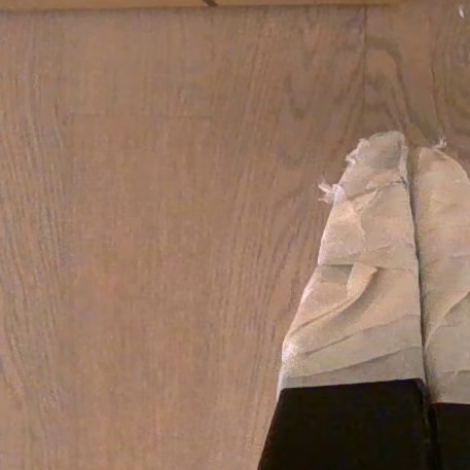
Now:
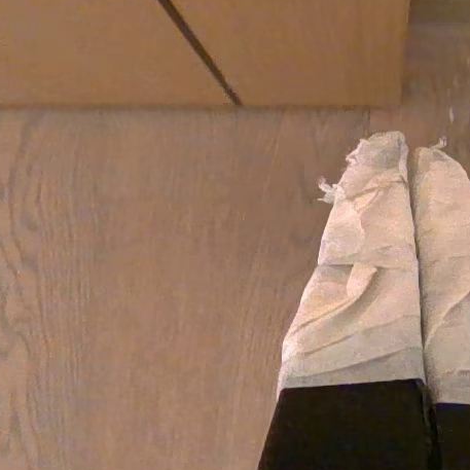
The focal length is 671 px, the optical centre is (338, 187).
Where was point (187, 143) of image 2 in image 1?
[157, 51]
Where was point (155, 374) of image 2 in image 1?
[140, 308]
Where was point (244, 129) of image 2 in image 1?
[221, 33]
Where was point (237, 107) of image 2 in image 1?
[211, 8]
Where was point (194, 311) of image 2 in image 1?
[178, 240]
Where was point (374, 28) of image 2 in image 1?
out of view
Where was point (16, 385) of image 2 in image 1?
out of view
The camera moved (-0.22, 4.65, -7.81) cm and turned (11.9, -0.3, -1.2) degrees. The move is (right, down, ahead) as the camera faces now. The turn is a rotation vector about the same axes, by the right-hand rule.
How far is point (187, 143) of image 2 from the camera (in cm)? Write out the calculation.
Match in image 1: (157, 51)
Lens distortion: small
With the camera's turn undone = (157, 51) rotated by (-11.9, 0.3, 1.2) degrees = (166, 189)
Shift in y = 189 - 143 = 46 px
Pixels from centre = 189 - 187 = 2 px
Depth = (focal length × move down - pixels from centre × move ahead) / shift = (671 × 4.65 - 2 × (-7.81)) / 46 = (3120.15 - (-15.62)) / 46 = 3135.77 / 46 = 68.2 cm
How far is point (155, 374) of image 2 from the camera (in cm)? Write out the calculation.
Match in image 1: (140, 308)
Lens distortion: small
With the camera's turn undone = (140, 308) rotated by (-11.9, 0.3, 1.2) degrees = (128, 455)
Shift in y = 455 - 374 = 81 px
Pixels from centre = 455 - 187 = 268 px
Depth = (focal length × move down - pixels from centre × move ahead) / shift = (671 × 4.65 - 268 × (-7.81)) / 81 = (3120.15 - (-2093.08)) / 81 = 5213.23 / 81 = 64.4 cm
